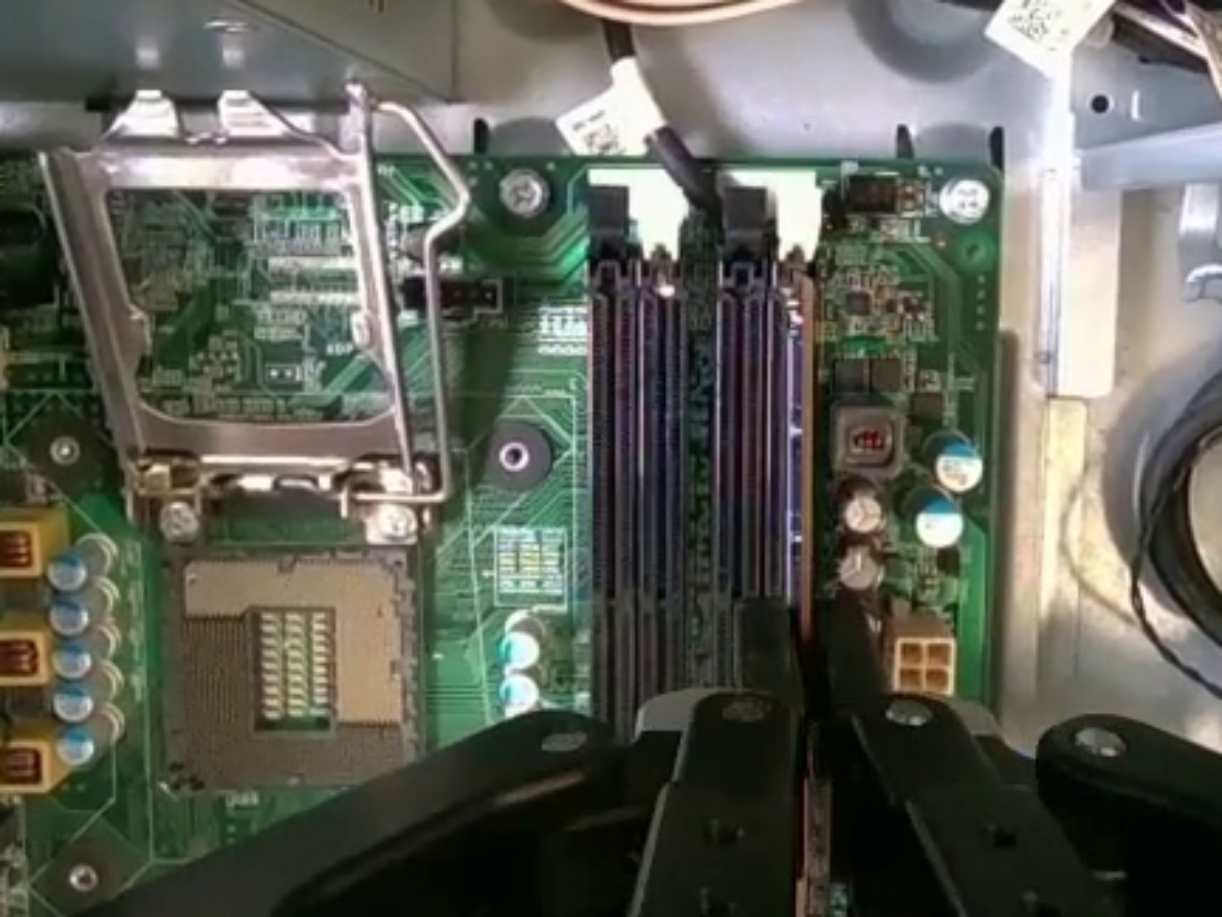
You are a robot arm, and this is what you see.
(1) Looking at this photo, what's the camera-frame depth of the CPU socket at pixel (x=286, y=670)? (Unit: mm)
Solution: I'd estimate 187 millimetres.
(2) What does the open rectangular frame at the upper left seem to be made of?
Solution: It seems to be made of shiny metal.
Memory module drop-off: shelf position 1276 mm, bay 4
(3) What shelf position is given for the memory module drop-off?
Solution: 1276 mm
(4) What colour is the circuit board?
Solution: The circuit board is green.
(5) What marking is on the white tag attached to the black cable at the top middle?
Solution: A square black-and-white code
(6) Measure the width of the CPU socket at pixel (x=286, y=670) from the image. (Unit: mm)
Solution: Around 42 millimetres across.
